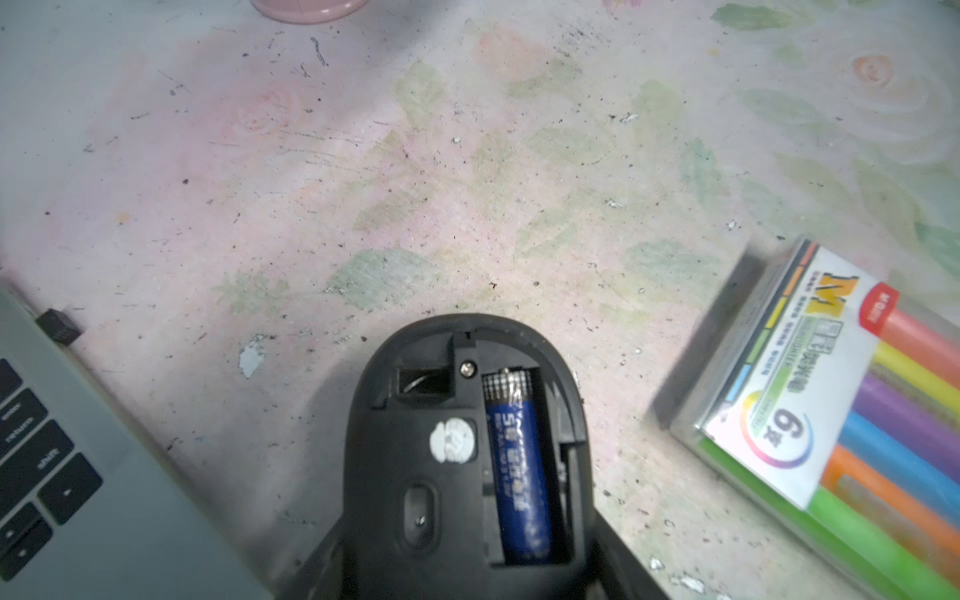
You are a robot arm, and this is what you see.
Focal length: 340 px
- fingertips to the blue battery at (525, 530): 32mm
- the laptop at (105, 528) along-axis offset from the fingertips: 10mm
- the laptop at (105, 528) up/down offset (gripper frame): 23mm down
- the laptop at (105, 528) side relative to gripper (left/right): Left
